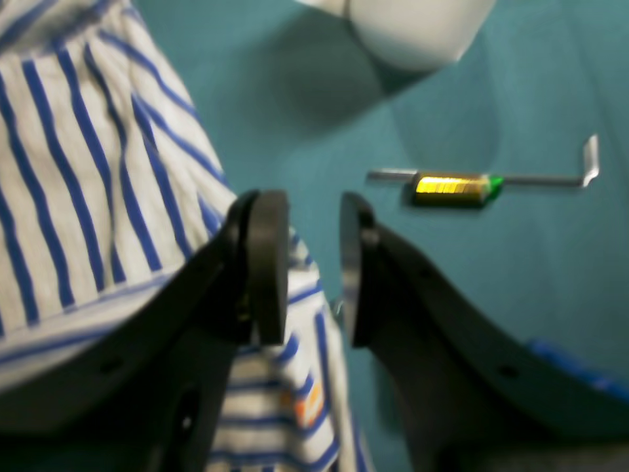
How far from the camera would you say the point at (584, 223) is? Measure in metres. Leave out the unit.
0.223
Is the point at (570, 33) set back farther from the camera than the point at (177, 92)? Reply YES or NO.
YES
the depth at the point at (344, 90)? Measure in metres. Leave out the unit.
0.214
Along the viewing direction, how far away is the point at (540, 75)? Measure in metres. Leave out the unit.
0.233
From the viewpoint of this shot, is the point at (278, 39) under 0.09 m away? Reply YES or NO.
NO
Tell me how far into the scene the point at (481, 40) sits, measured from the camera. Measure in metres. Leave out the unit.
0.231
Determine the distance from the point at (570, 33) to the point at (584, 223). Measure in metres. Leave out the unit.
0.129
